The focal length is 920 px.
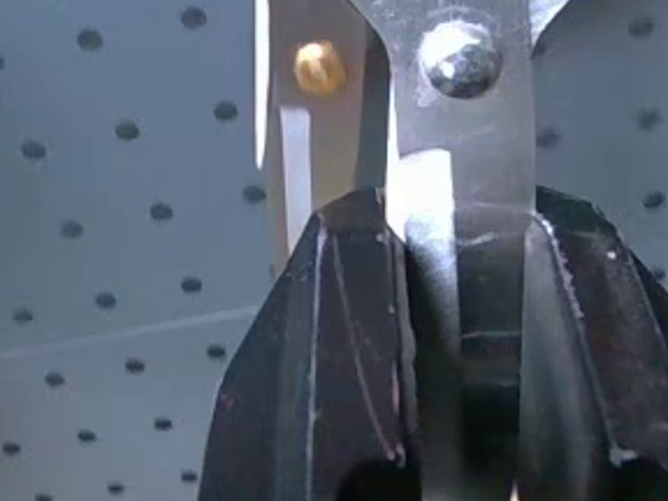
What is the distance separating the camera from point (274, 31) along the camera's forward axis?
0.526 ft

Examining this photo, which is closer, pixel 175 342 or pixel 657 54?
pixel 657 54

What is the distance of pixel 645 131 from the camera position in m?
0.21

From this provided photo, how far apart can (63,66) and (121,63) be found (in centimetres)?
1.4

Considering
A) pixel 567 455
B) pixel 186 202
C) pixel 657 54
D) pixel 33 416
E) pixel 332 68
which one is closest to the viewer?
pixel 567 455

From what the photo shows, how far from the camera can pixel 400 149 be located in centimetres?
8.8

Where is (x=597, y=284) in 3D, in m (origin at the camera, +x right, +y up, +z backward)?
(0.023, -0.003, -0.079)

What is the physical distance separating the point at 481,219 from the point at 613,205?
15.1cm

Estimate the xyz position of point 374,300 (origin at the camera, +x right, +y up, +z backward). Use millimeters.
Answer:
(3, -4, -78)

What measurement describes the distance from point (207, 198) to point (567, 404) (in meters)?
0.17

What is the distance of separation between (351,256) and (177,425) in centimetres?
21.5

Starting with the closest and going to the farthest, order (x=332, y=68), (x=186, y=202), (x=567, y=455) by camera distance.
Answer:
(x=567, y=455) → (x=332, y=68) → (x=186, y=202)

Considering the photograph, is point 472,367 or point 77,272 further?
point 77,272

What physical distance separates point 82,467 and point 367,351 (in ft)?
0.82

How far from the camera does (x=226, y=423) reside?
7.2cm

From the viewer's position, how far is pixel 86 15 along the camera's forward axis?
0.20 meters

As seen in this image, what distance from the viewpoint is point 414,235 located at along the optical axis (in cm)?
9.0

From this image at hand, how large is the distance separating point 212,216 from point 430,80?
15.5 cm

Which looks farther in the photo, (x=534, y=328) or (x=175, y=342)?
(x=175, y=342)

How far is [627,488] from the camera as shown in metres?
0.07

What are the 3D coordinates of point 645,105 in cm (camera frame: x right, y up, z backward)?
(7.3, 3.4, -21.1)

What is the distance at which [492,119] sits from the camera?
0.281ft

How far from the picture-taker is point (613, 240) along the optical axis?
0.08 m
